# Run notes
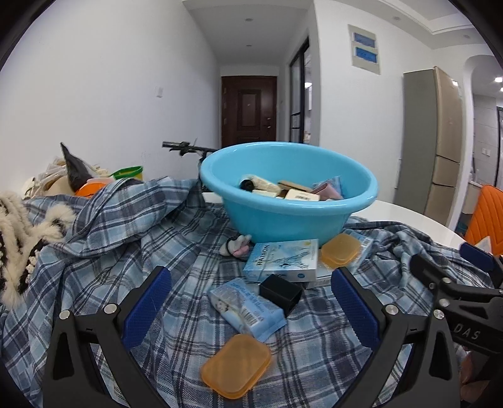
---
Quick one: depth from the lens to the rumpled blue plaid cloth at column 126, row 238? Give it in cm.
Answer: Around 19.9 cm.
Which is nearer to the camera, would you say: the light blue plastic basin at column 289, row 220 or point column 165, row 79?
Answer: The light blue plastic basin at column 289, row 220.
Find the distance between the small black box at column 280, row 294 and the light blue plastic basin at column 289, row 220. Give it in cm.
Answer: Around 9.1 cm.
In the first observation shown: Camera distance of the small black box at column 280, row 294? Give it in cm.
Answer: Around 17.9 cm.
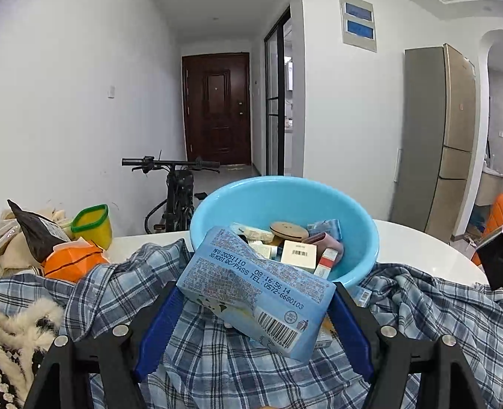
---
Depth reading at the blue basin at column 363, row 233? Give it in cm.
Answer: Around 34.8 cm.
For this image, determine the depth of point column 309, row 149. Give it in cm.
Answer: Around 163.6 cm.
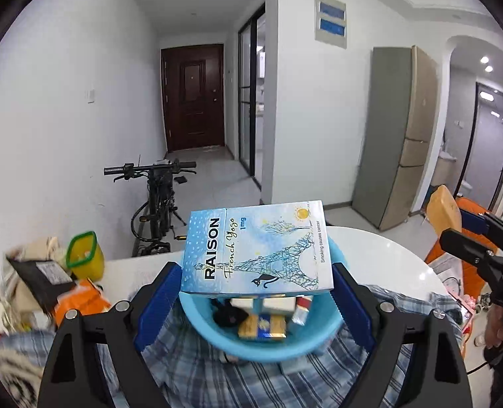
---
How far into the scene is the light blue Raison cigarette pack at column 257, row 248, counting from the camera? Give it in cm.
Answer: Around 11.2 cm.
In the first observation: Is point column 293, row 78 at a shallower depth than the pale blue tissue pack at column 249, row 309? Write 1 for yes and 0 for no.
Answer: 0
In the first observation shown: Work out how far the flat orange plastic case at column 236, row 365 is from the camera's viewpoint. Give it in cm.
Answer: Around 11.8 cm.
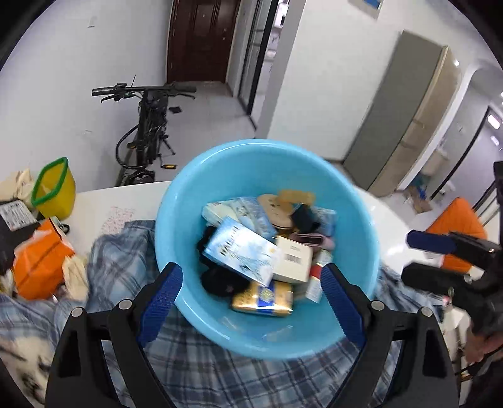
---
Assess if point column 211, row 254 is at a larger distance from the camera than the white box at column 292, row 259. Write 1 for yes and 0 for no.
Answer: 0
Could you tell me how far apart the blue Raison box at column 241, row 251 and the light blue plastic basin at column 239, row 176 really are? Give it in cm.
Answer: Around 13.0 cm.
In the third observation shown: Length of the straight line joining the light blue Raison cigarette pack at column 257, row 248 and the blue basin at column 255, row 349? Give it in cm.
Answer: Around 21.1 cm.
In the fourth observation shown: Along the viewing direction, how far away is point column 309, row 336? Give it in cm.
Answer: Around 17.8 cm.
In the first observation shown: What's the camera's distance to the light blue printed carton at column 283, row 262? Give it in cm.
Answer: Around 22.1 cm.
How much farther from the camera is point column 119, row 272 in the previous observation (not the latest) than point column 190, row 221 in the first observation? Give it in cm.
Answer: 11.0 cm.
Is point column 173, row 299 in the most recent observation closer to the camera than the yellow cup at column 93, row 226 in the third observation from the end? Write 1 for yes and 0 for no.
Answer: 1
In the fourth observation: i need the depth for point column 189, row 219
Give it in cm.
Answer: Around 24.5 cm.
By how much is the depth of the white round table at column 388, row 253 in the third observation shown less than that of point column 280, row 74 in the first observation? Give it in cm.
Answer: 271.3 cm.
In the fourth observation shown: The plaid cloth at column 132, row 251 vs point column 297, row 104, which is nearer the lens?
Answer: The plaid cloth at column 132, row 251.
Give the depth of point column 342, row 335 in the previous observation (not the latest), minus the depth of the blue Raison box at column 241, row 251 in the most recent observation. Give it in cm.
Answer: 8.9 cm.
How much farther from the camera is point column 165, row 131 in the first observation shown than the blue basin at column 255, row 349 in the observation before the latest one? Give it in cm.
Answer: 111.4 cm.
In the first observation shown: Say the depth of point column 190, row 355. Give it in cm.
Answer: Around 13.5 cm.
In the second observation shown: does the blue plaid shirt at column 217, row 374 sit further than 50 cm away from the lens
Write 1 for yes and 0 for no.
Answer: 0
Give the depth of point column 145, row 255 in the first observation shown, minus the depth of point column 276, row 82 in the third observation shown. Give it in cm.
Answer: -111.6 cm.
